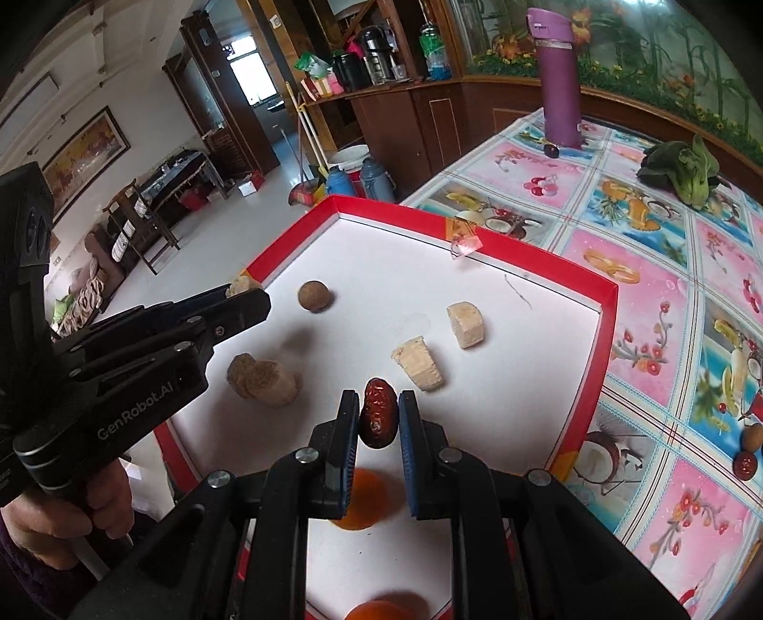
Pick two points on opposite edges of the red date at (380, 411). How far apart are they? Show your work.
Actual size ≈ 3.0 cm
Opposite edges: (374, 449), (385, 380)
Apparent size = √((385 - 374)² + (449 - 380)²) = 70 px
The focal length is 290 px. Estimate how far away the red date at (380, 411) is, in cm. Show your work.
Distance from the camera = focal length · actual size / apparent size = 290 · 3.0 / 70 = 12.4 cm
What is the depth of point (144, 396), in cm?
6.8
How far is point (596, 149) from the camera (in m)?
0.29
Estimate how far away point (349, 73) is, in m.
1.11
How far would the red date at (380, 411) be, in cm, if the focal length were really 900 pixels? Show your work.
Distance from the camera = focal length · actual size / apparent size = 900 · 3.0 / 70 = 38.6 cm
